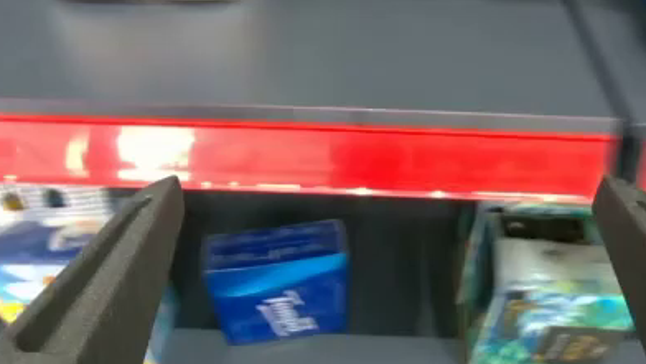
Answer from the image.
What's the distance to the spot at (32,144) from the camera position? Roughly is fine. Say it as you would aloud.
Three hundred fourteen millimetres
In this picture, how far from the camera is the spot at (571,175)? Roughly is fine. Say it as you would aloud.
Three hundred one millimetres
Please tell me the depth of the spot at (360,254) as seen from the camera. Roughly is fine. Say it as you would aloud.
Seven hundred fifty-two millimetres
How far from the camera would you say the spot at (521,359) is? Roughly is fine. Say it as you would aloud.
Five hundred seventy-four millimetres
